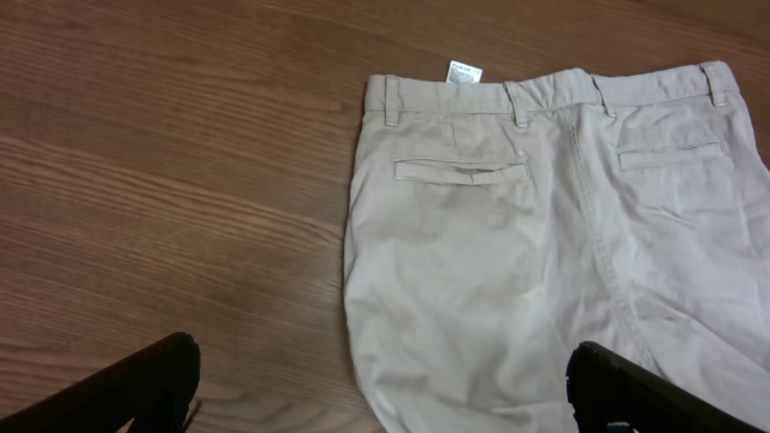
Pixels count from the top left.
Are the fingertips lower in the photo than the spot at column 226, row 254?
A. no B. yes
B. yes
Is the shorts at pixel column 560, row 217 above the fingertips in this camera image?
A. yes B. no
A. yes
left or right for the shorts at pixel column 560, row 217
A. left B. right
B. right
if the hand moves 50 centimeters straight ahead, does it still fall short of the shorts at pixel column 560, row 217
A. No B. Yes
A. No
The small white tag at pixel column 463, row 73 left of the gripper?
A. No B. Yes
A. No
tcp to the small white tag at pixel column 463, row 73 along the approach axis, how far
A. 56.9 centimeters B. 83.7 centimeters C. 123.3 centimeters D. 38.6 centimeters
D. 38.6 centimeters
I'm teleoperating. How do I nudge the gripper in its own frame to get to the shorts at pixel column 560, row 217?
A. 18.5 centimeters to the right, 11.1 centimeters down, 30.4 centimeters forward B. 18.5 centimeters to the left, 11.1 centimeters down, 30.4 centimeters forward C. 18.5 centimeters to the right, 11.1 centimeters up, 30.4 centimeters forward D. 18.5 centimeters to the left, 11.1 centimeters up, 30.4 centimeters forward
A. 18.5 centimeters to the right, 11.1 centimeters down, 30.4 centimeters forward
